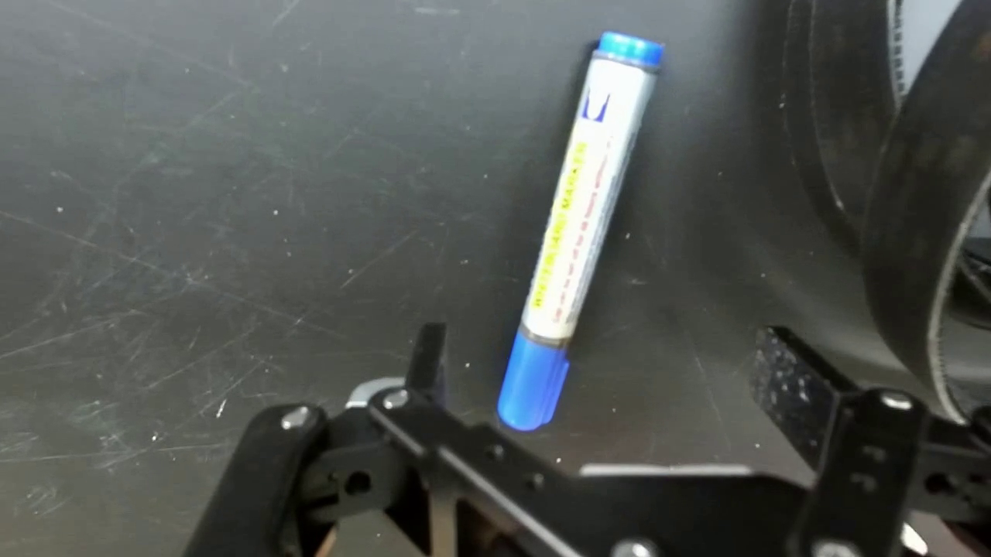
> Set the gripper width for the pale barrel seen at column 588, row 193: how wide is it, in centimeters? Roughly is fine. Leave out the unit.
2
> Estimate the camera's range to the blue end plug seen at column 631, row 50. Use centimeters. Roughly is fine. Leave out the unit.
15
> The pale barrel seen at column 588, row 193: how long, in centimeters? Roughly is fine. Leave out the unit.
13
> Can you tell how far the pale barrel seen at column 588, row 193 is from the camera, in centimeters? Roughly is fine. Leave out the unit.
16
